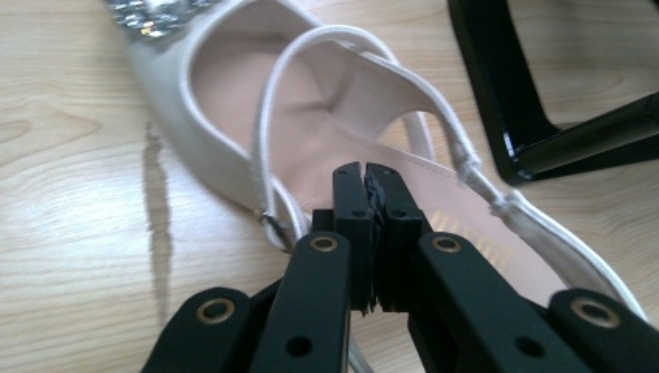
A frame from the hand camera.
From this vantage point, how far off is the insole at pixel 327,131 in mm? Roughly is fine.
Measured from the camera, the insole at pixel 327,131 is 165 millimetres away.

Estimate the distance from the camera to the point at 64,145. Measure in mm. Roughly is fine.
The depth of the point at 64,145 is 141 millimetres.

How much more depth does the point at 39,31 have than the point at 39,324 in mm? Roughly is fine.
The depth of the point at 39,31 exceeds that of the point at 39,324 by 25 millimetres.

